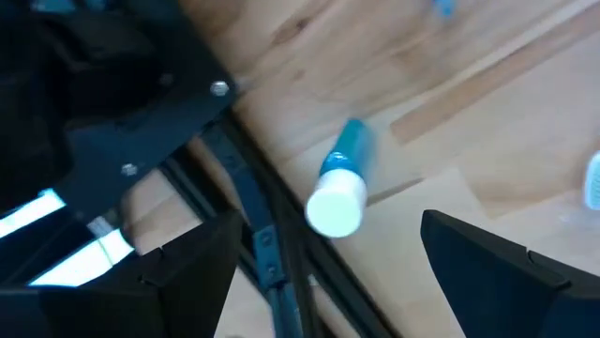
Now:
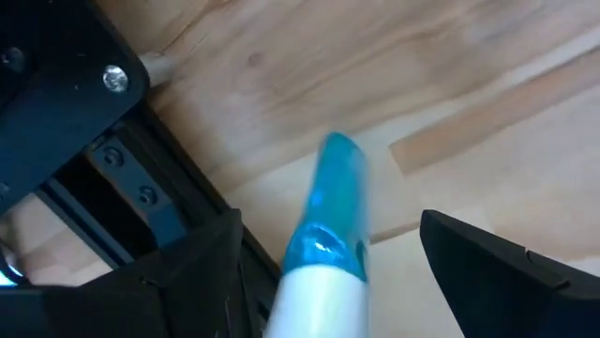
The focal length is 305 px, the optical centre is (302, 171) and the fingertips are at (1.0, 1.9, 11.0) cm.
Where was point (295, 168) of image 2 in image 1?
[326, 144]
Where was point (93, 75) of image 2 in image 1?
[205, 87]
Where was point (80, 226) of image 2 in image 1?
[184, 191]
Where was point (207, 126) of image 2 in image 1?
[268, 119]
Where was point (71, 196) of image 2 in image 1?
[180, 169]
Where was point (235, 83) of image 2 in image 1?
[287, 89]
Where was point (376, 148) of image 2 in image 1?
[381, 127]
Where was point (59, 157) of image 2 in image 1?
[178, 141]
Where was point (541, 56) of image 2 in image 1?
[478, 61]
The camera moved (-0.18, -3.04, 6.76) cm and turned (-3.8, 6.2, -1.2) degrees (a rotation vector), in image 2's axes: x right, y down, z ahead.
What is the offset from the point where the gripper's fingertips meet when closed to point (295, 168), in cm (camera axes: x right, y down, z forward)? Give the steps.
In image 1: (326, 144)
Lens distortion: small
Without the rotation = (326, 144) rotated by (3.8, -6.2, 1.2) degrees = (294, 124)
Shift in y = 124 - 168 = -44 px
Pixels from centre = 124 - 171 = -47 px
Depth = (focal length * move down - pixels from centre * move ahead) / shift = (305 * (-3.04) - (-47) * 6.76) / (-44) = (-927.2 - (-317.72)) / (-44) = -609.48 / (-44) = 13.9 cm
Right of the camera = (x - centre x) * depth / focal length = (295 - 302) * 13.9 / 305 = -0.3 cm
Down from the camera = (y - centre y) * depth / focal length = (168 - 171) * 13.9 / 305 = -0.1 cm
Offset = (right, down, depth) - fingertips = (-0.3, -0.1, 13.9) - (1.0, 1.9, 11.0) = (-1.3, -2.0, 2.9) cm
Would closing now pinch that exact spot? no
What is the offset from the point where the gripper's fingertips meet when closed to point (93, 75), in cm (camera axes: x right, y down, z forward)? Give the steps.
In image 1: (205, 87)
Lens distortion: small
Without the rotation = (205, 87) rotated by (3.8, -6.2, 1.2) degrees = (167, 58)
Shift in x = 167 - 93 = 74 px
Pixels from centre = 167 - 302 = -135 px
Depth = (focal length * move right - pixels from centre * move ahead) / shift = (305 * (-0.18) - (-135) * 6.76) / 74 = (-54.9 - (-912.6)) / 74 = 857.7 / 74 = 11.6 cm
Right of the camera ≈ -8.1 cm
Down from the camera ≈ -3.7 cm
Offset = (right, down, depth) - fingertips = (-8.1, -3.7, 11.6) - (1.0, 1.9, 11.0) = (-9.1, -5.6, 0.6) cm
Would closing now pinch that exact spot? no
